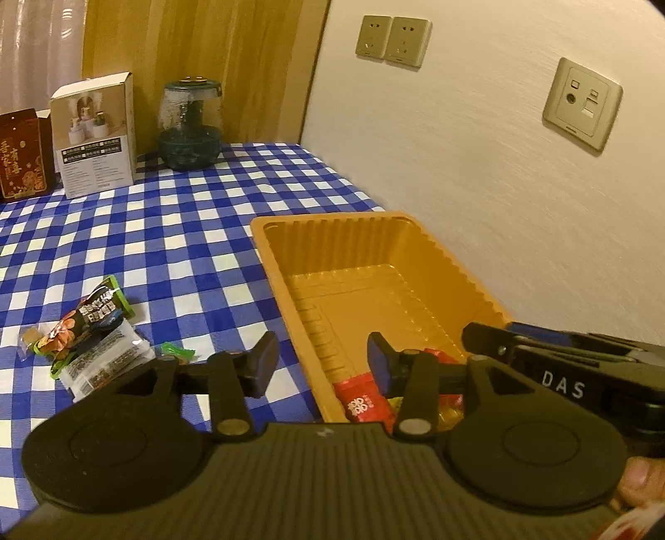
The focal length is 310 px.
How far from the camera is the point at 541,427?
0.161ft

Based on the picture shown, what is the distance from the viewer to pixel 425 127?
0.418 metres

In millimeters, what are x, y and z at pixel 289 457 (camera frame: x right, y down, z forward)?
(-7, 38, 51)

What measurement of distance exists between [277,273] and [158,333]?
129 mm

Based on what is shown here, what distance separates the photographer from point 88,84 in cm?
32.1

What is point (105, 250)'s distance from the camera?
1.047 ft

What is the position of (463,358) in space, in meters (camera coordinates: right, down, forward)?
(0.148, 0.102, 0.295)

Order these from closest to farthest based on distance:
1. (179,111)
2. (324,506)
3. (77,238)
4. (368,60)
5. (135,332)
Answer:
(324,506) → (135,332) → (77,238) → (179,111) → (368,60)

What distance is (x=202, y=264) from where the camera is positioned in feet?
1.111

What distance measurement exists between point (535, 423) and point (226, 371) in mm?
85

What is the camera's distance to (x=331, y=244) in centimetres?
35.6

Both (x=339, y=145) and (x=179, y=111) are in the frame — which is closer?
(x=179, y=111)

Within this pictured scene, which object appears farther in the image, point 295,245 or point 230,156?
point 230,156

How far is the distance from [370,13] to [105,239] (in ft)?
1.912

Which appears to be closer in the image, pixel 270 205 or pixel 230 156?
pixel 270 205

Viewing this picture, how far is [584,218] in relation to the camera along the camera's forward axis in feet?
0.818

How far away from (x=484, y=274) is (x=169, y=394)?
40.8 cm

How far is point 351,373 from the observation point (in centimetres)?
26.4

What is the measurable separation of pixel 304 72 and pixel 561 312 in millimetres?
673

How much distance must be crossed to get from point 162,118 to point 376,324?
0.472 meters

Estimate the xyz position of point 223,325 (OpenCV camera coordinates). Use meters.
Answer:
(-0.095, 0.060, 0.281)

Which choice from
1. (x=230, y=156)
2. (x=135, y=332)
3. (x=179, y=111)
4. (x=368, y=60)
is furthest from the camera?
(x=230, y=156)

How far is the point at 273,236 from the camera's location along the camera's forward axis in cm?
32.0
